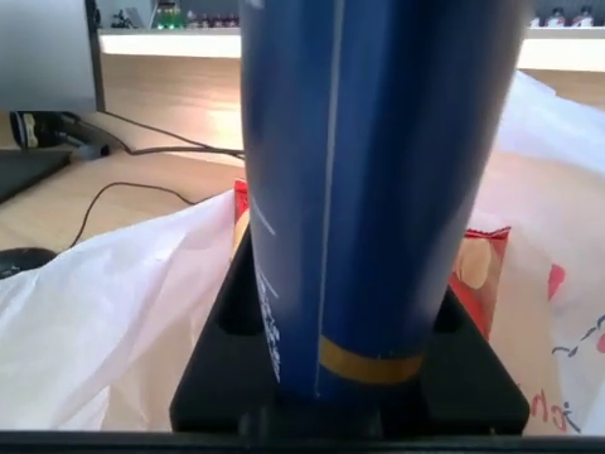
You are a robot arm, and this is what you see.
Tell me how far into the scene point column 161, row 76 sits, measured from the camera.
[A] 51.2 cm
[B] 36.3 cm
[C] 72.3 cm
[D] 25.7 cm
[A] 51.2 cm
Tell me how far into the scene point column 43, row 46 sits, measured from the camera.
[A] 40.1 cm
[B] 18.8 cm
[A] 40.1 cm
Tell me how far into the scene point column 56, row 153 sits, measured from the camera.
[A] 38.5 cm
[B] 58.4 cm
[B] 58.4 cm
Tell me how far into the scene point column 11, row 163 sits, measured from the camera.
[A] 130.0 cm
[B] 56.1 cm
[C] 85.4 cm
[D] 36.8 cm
[B] 56.1 cm
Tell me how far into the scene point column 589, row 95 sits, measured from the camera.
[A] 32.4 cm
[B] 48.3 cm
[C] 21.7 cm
[A] 32.4 cm
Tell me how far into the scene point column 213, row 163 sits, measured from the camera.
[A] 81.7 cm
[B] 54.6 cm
[B] 54.6 cm
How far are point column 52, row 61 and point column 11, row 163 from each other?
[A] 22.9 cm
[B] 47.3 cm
[A] 22.9 cm
